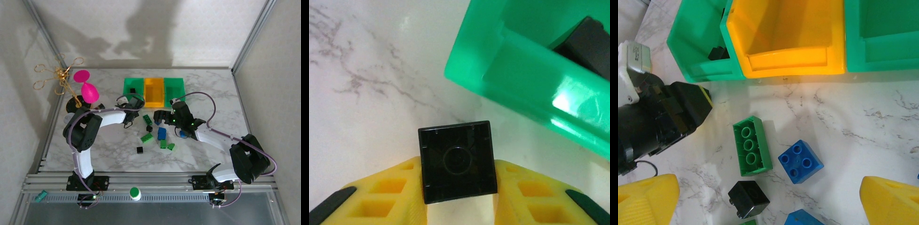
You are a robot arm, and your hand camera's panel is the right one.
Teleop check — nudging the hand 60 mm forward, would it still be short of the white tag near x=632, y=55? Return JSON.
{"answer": true}
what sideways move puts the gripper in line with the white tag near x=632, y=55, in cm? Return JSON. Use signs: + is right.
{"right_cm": -15.7}
